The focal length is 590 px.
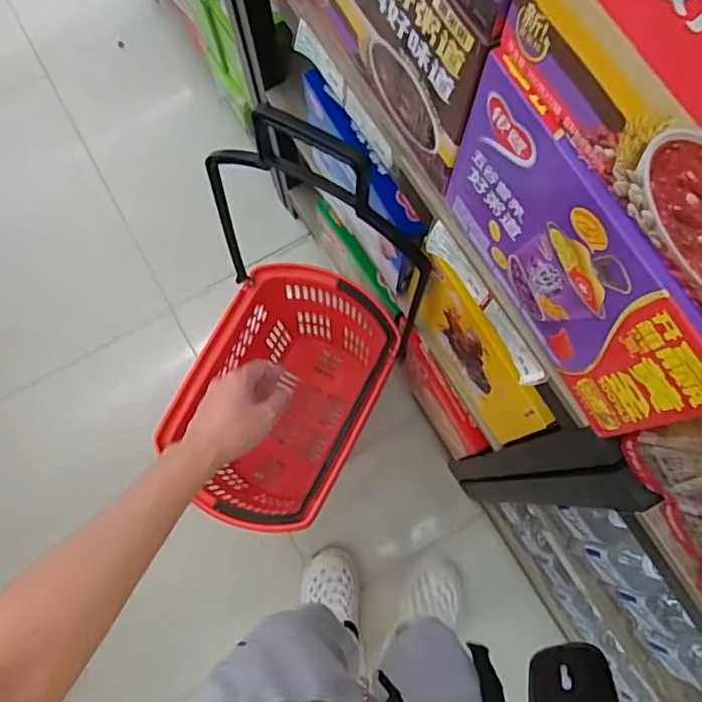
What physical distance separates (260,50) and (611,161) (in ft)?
2.720

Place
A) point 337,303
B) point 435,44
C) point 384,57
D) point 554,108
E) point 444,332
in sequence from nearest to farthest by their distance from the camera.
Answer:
point 554,108
point 435,44
point 384,57
point 444,332
point 337,303

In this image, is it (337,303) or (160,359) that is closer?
(337,303)

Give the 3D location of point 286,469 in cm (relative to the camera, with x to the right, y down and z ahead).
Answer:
(-15.7, 28.7, 142.6)

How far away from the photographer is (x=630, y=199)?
0.353 metres

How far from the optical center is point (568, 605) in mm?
1090

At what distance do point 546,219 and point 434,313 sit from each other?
44.4 cm

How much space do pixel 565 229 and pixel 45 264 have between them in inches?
67.07

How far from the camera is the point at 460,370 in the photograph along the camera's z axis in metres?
0.892

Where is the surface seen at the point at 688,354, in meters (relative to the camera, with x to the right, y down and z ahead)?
(0.208, 0.002, 0.361)

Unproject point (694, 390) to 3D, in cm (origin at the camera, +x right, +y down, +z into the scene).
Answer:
(21.9, 2.5, 37.4)

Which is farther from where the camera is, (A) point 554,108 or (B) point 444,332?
(B) point 444,332

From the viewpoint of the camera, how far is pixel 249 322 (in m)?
1.189

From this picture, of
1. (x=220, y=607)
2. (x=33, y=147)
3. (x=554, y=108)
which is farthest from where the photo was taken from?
(x=33, y=147)

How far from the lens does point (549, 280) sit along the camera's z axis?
476mm

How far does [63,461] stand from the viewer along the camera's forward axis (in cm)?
168.1

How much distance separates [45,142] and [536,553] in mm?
1873

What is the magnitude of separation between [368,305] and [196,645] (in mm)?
1004

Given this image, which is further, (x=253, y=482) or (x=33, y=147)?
(x=33, y=147)

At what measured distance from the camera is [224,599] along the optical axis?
62.54 inches

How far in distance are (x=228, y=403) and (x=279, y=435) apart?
2.953 ft

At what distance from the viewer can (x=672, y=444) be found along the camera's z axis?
44.8 centimetres

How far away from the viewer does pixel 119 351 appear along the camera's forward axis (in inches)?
67.19
